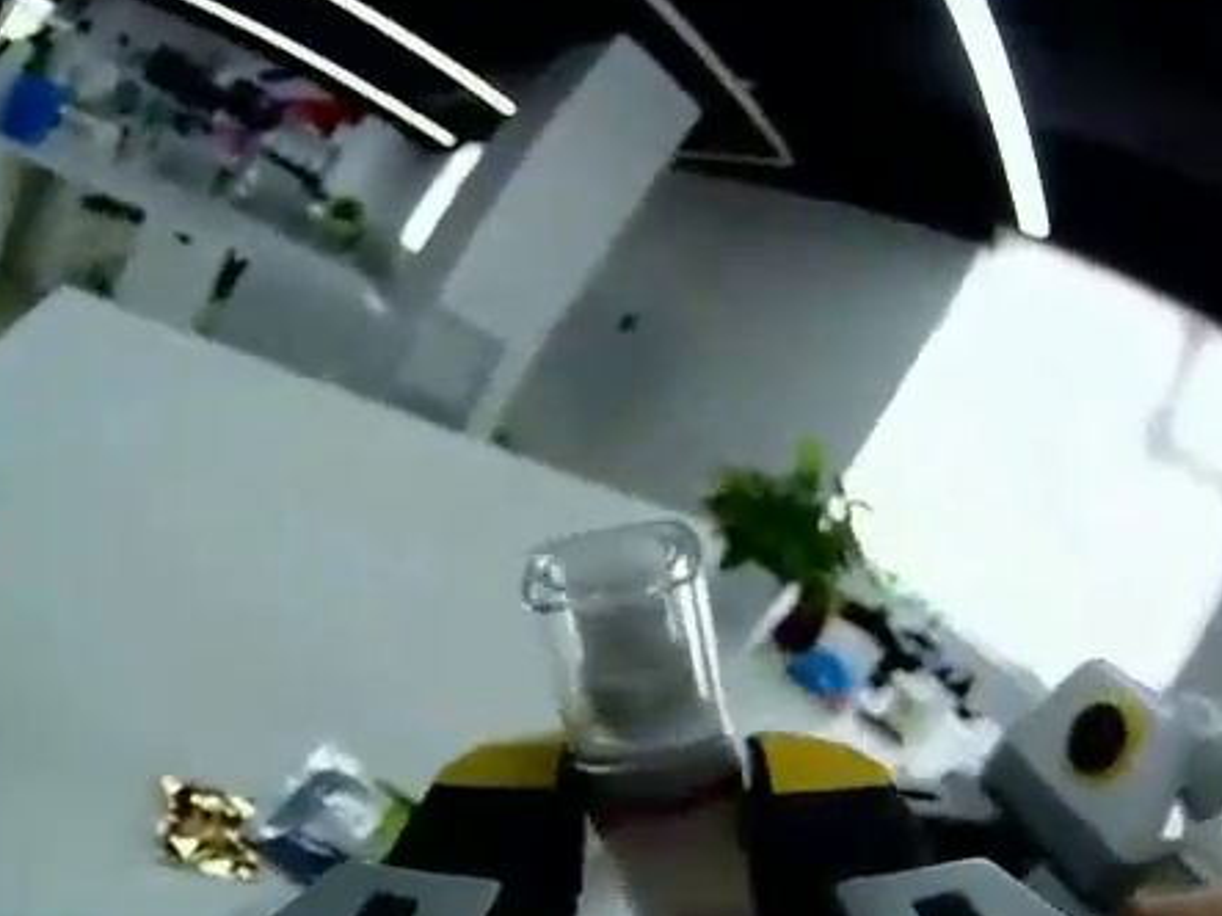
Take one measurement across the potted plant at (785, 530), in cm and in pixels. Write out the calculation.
Physical size ≈ 32.2 cm
Endpoints: (747, 471), (834, 605)
Size in pixels = √((834 − 747)² + (605 − 471)²) = 160 px
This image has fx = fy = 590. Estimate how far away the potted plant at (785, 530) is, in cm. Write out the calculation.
Depth = focal length × physical size / size in pixels = 590 × 32.2 / 160 = 118.7 cm
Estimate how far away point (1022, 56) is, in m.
1.533
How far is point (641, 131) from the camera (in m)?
2.590
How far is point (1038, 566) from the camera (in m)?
1.934
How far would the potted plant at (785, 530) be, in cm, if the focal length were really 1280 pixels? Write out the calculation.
Depth = focal length × physical size / size in pixels = 1280 × 32.2 / 160 = 257.6 cm
